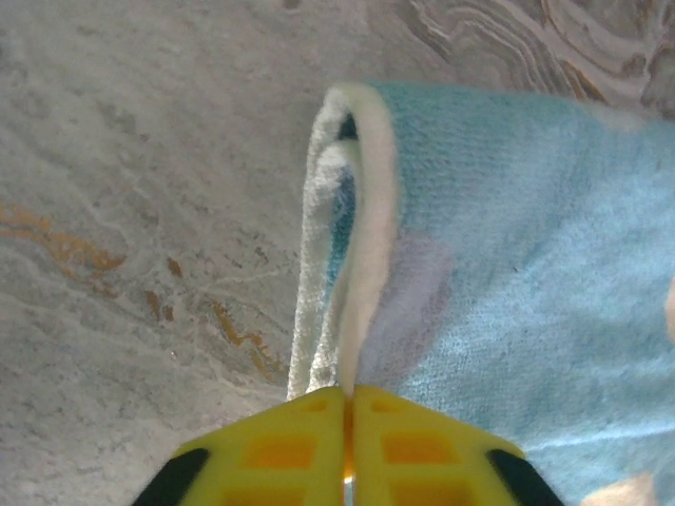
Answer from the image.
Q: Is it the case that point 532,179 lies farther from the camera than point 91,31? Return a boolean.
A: True
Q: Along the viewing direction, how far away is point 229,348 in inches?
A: 4.0
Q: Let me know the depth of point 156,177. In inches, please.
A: 3.4
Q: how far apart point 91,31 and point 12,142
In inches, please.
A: 1.0
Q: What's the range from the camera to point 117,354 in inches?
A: 3.6
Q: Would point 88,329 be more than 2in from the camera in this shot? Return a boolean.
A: True
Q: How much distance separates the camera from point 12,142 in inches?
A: 3.1
